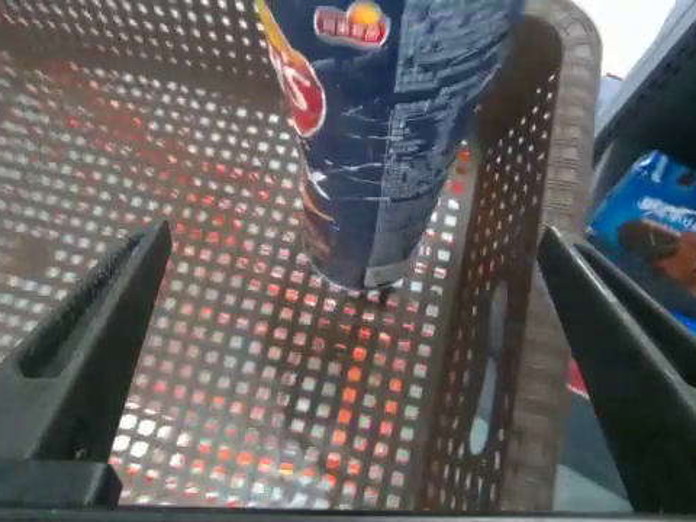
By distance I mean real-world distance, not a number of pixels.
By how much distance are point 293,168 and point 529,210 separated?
149mm

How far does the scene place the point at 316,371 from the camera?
0.27 meters

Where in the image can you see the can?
(376,131)

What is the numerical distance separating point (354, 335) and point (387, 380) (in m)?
0.03

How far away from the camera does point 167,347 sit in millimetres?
268

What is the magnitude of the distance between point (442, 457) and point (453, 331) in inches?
2.63

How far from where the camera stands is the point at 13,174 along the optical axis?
298 millimetres

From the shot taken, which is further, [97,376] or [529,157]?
[529,157]

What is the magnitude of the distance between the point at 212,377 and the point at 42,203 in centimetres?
16.2

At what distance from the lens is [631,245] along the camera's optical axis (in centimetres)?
49.7

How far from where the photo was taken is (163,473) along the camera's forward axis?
0.804 ft

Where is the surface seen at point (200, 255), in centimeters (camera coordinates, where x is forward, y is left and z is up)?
(28.4, 9.0, 0.3)

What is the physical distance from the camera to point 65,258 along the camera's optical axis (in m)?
0.28

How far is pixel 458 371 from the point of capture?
0.24 m

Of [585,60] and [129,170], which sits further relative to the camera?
[129,170]

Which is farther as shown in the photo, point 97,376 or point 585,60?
point 585,60

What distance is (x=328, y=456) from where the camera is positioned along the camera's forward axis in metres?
0.26

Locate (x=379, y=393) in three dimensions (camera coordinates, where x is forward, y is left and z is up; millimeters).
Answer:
(264, -17, -74)

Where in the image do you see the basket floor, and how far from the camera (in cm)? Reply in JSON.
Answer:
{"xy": [70, 160], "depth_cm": 30.3}
